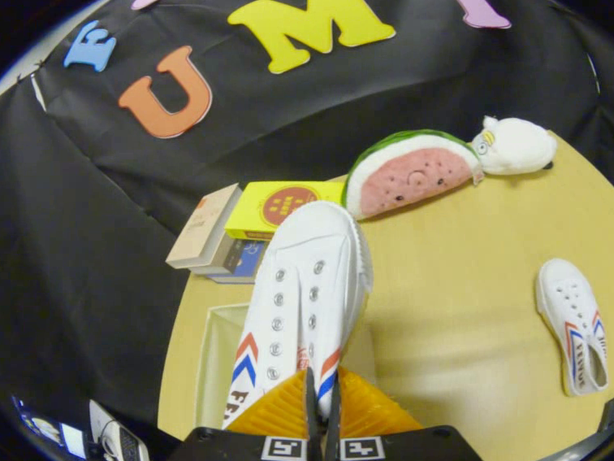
- viewer distance to the white plush toy located at (517, 146): 14.6 inches
- dist the white plush toy located at (517, 146) to point (374, 212): 14.1 inches
- depth of point (374, 212): 21.1 inches
- camera proximity point (441, 411) vs point (496, 280): point (441, 411)
- point (181, 89) or point (433, 174) in front: point (433, 174)
- nearest to cam (point (300, 334)|point (459, 286)): point (300, 334)
